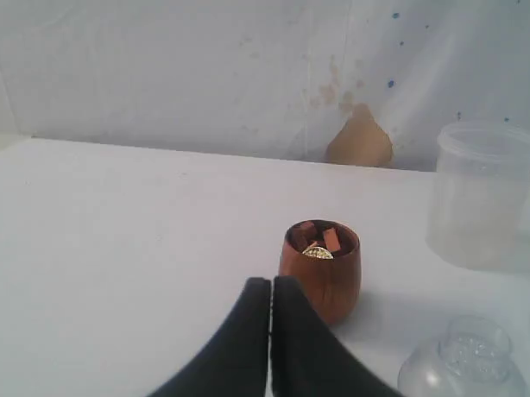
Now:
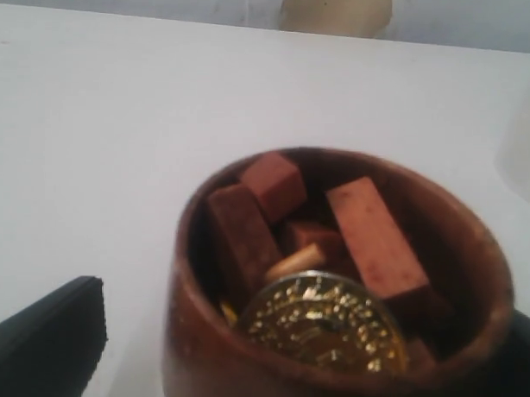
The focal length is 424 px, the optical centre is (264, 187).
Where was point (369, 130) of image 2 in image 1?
[365, 223]
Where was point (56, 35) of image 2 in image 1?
[203, 172]
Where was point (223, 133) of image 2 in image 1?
[291, 223]
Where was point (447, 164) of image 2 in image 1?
[402, 240]
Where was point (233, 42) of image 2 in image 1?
[296, 173]
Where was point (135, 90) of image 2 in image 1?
[247, 201]
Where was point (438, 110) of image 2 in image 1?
[408, 213]
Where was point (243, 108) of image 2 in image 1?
[301, 211]
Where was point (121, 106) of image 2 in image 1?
[242, 210]
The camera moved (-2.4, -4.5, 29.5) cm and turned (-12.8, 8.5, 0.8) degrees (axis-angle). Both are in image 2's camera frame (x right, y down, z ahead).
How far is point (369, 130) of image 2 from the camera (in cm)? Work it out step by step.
Match in image 1: (365, 223)
Lens distortion: small
Without the rotation = (365, 223) rotated by (12.8, -8.5, -0.8) degrees = (300, 127)
Shift in x = 300 - 369 = -69 px
Pixels from centre = 300 - 264 = 36 px
Depth = (focal length × move right - pixels from centre × move ahead) / shift = (424 × (-2.4) - 36 × 29.5) / (-69) = (-1017.6 - 1062) / (-69) = -2079.6 / (-69) = 30.1 cm
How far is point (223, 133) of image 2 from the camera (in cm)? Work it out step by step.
Match in image 1: (291, 223)
Lens distortion: small
Without the rotation = (291, 223) rotated by (12.8, -8.5, -0.8) degrees = (228, 128)
Shift in x = 228 - 223 = 5 px, too small to triangulate
Depth by eye ≈ 27.8 cm
